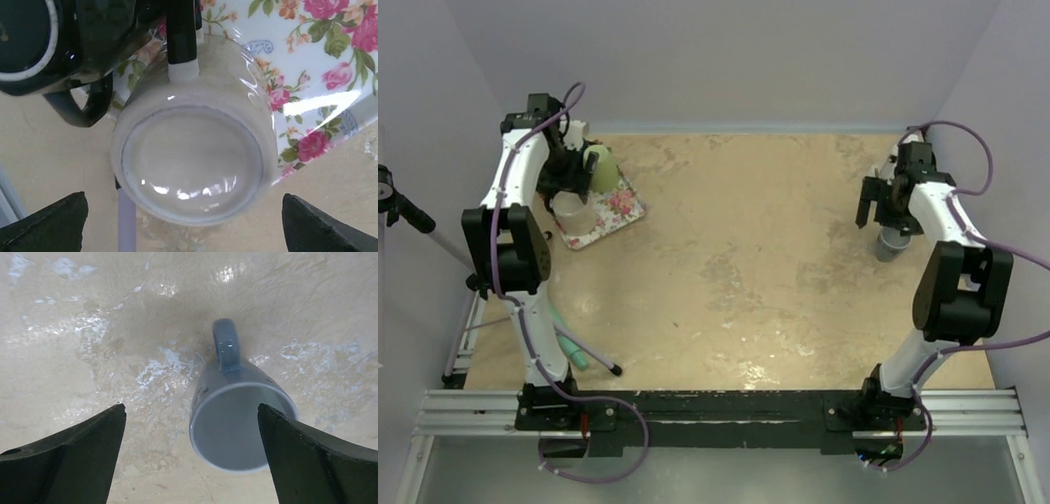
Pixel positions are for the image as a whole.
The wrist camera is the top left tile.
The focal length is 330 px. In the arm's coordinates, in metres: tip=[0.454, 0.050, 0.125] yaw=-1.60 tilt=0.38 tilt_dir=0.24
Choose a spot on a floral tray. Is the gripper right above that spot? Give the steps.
Floral tray: at (363, 25)
Spot straight below the gripper: (189, 179)
Error right in the picture ≈ 0.097 m
Error up in the picture ≈ 0.062 m
Picture right, in the arm's axes = (cos(yaw), sin(yaw)) = (cos(-1.60), sin(-1.60)) = (-0.029, -1.000)
Picture up, in the arm's axes = (-sin(yaw), cos(yaw)) = (1.000, -0.029)
Move = error right × picture right + error up × picture up = 0.097 × (-0.029, -1.000) + 0.062 × (1.000, -0.029) = (0.059, -0.099) m
New position = tip + move = (0.454, 0.050) + (0.059, -0.099) = (0.513, -0.049) m
Length of the move = √(0.059² + (-0.099)²) = 0.115 m
Lined up (within 0.02 m)? 0.115 ≥ 0.02, so no
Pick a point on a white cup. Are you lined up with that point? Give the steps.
White cup: at (194, 156)
Spot straight below the gripper: (189, 179)
Error right in the picture ≈ 0.003 m
Error up in the picture ≈ 0.013 m
Picture right, in the arm's axes = (cos(yaw), sin(yaw)) = (cos(-1.60), sin(-1.60)) = (-0.029, -1.000)
Picture up, in the arm's axes = (-sin(yaw), cos(yaw)) = (1.000, -0.029)
Move = error right × picture right + error up × picture up = 0.003 × (-0.029, -1.000) + 0.013 × (1.000, -0.029) = (0.013, -0.003) m
New position = tip + move = (0.454, 0.050) + (0.013, -0.003) = (0.467, 0.047) m
Length of the move = √(0.013² + (-0.003)²) = 0.013 m
Lined up (within 0.02 m)? 0.013 < 0.02, so yes
